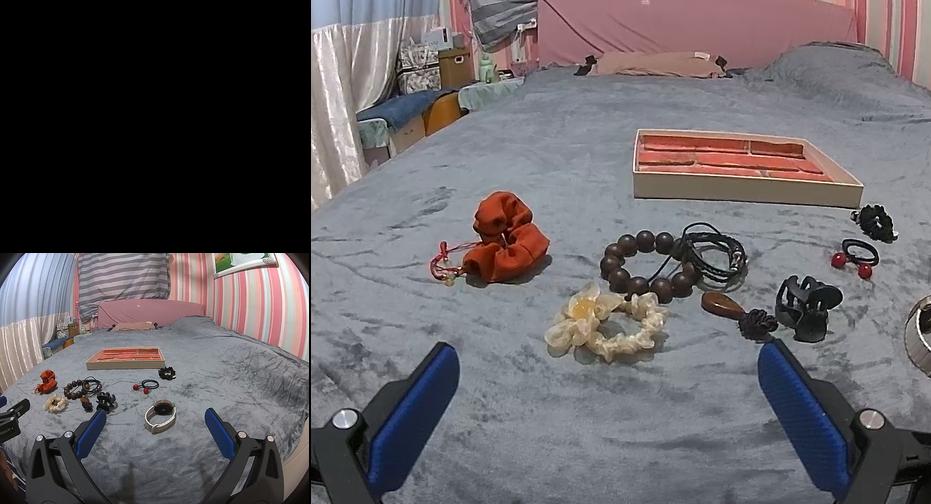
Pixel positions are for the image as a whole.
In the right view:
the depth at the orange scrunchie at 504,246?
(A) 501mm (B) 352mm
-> B
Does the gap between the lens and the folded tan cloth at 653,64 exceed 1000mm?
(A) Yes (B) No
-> A
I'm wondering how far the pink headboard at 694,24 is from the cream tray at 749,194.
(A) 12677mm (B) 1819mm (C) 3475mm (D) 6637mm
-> B
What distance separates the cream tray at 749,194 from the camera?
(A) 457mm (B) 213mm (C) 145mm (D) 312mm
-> A
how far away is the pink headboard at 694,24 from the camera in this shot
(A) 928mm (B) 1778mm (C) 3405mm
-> B
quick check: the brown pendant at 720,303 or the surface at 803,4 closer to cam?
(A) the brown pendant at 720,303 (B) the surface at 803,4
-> A
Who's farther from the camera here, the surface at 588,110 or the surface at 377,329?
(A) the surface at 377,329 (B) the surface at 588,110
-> B
